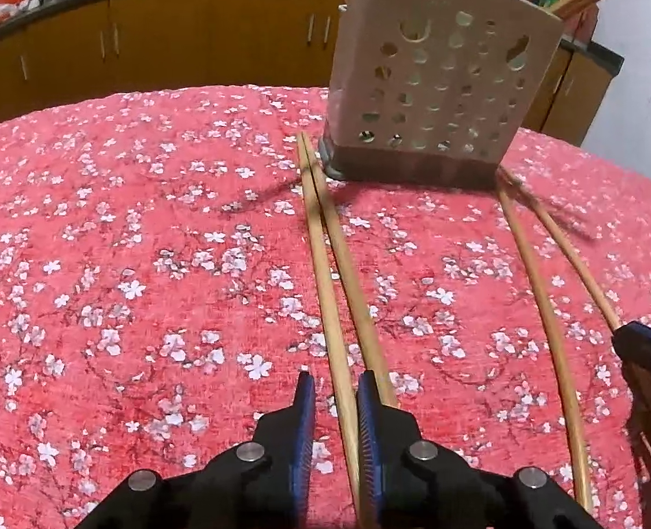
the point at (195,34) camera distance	39.1 inches
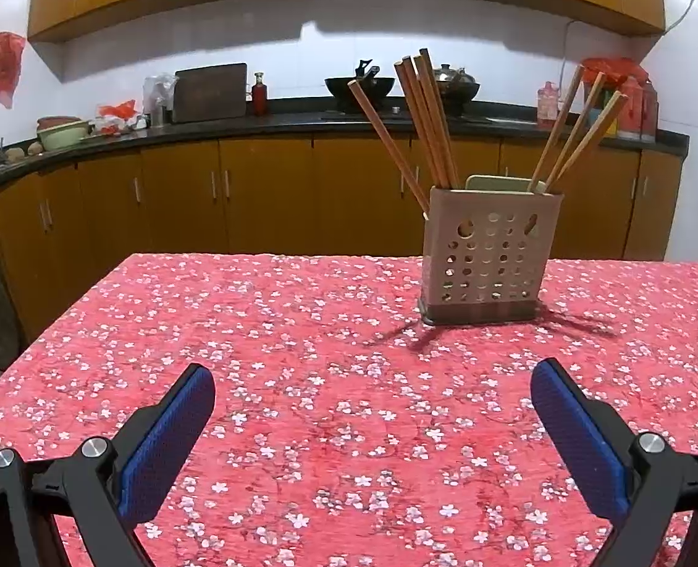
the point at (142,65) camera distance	65.5 inches
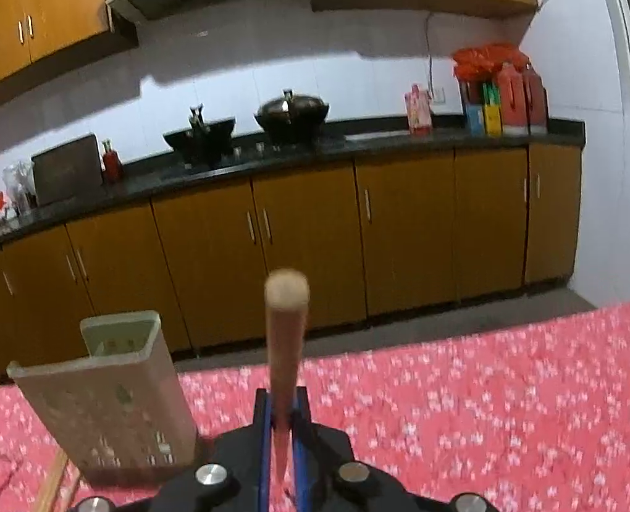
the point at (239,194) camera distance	52.2 inches
